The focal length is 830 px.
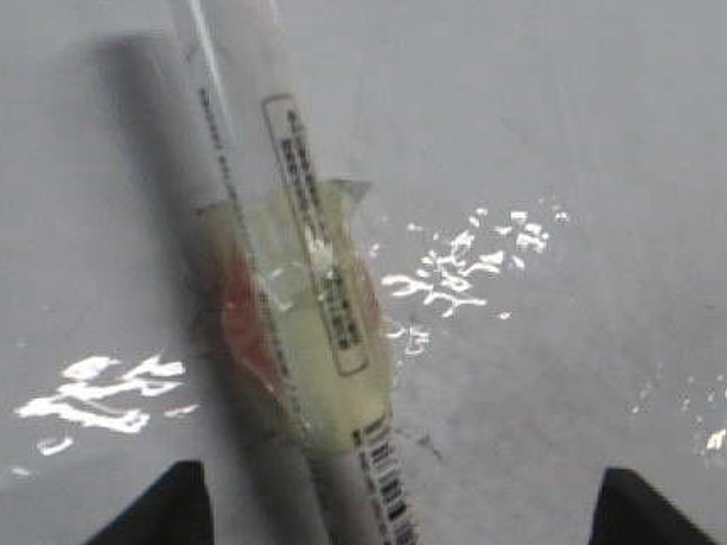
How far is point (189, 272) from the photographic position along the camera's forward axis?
0.14 m

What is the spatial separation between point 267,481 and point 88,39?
7.9cm

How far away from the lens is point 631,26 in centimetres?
22.2

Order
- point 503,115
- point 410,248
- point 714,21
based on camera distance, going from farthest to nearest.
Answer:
point 714,21
point 503,115
point 410,248

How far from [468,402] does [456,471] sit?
0.048 feet

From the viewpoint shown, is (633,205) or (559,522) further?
(633,205)

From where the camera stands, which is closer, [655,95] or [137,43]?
[137,43]

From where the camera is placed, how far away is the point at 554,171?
0.20 metres

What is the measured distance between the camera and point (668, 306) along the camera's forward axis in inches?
8.63

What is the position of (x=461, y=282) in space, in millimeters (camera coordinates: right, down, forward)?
(21, 2, 177)

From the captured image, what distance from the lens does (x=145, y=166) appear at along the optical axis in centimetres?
14.0

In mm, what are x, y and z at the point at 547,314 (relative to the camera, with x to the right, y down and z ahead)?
(43, 10, 192)

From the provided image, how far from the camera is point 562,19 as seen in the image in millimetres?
206

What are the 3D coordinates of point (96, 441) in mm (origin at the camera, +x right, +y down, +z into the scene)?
(-41, 26, 130)

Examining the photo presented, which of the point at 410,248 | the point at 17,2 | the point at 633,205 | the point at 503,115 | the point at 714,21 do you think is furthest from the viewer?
the point at 714,21

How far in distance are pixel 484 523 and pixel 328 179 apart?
0.259 ft

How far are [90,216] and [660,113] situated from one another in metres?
0.16

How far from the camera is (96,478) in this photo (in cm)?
12.9

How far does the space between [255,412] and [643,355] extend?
0.11 metres

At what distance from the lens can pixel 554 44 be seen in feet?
0.67

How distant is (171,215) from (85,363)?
28 millimetres

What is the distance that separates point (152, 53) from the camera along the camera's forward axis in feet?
0.47

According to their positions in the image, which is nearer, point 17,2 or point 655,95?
point 17,2
